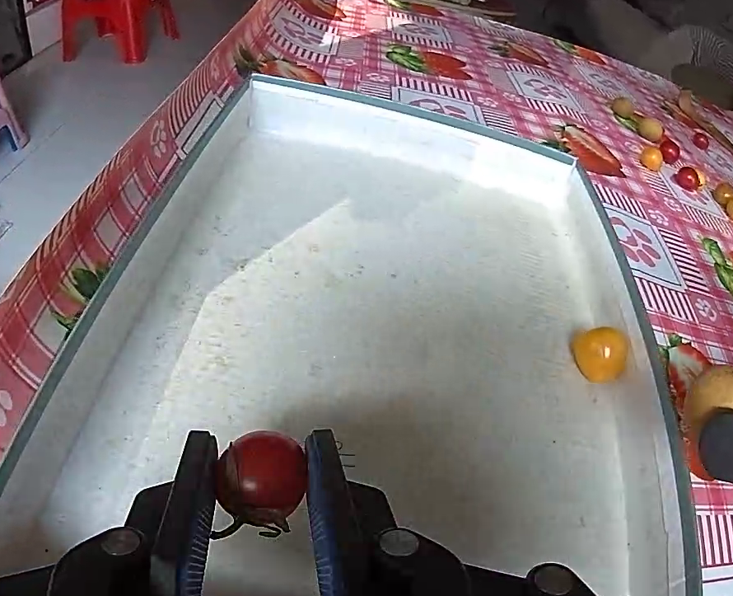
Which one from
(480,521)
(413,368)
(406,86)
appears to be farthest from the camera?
(406,86)

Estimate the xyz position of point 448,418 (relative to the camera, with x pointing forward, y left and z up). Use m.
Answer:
(0.181, -0.031, -0.043)

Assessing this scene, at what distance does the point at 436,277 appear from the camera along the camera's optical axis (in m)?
0.233

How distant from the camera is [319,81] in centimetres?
38.1

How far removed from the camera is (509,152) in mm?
295

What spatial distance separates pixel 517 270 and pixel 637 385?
0.282 feet

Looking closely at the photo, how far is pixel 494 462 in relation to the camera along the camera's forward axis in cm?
17.2

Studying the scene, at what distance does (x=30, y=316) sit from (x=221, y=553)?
98 millimetres

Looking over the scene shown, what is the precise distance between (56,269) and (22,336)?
1.11 inches

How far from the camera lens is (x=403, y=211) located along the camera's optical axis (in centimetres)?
26.4

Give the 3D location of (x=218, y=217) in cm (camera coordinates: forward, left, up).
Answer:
(23.2, 6.9, 3.9)

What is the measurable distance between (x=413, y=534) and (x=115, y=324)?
0.126m

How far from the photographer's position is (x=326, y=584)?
0.077 metres

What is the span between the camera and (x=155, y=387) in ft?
0.534

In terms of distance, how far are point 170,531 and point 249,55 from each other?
0.359m

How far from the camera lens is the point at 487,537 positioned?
152 millimetres

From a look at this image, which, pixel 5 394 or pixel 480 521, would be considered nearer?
pixel 5 394

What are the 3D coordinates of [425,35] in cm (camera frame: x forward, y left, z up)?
(53.5, -8.0, 30.1)

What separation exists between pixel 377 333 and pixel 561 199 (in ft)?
0.573

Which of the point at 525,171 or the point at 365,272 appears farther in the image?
the point at 525,171

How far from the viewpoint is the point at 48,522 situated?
0.392 feet

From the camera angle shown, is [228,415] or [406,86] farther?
[406,86]

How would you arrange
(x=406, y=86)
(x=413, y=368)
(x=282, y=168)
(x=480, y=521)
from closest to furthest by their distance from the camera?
(x=480, y=521) → (x=413, y=368) → (x=282, y=168) → (x=406, y=86)
